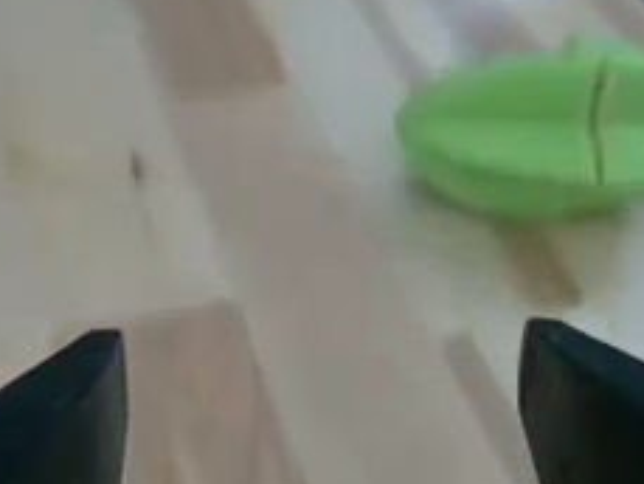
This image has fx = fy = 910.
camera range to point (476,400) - 22.5 cm.
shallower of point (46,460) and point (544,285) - Point (46,460).
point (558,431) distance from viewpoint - 9.9 cm.
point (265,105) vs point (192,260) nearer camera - Point (192,260).
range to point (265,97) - 28.3 cm.
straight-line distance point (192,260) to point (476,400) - 7.9 cm.
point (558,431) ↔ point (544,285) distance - 15.5 cm.
